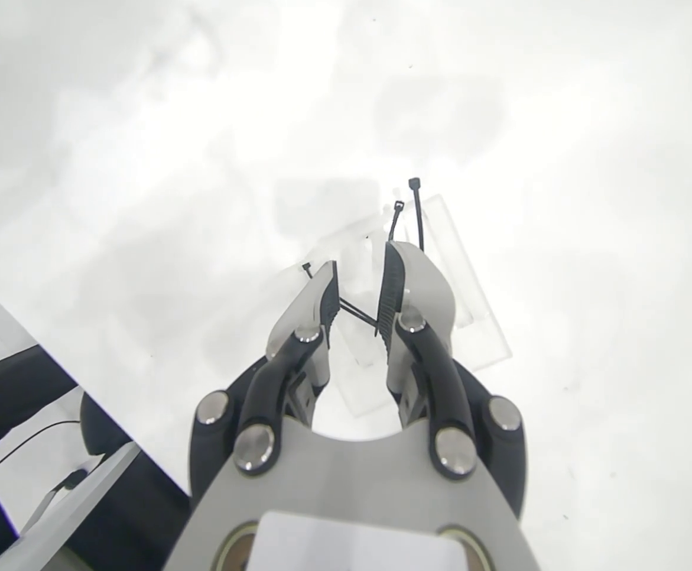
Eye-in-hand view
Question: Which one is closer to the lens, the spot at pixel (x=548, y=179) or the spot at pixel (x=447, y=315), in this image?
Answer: the spot at pixel (x=447, y=315)

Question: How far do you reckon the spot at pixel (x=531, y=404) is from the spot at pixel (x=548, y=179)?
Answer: 14.9 cm

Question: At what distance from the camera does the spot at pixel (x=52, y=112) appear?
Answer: 16.9 cm

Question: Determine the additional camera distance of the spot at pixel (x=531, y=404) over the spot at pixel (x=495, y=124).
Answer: 4.0 cm

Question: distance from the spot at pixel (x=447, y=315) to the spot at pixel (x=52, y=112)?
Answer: 27.0 cm

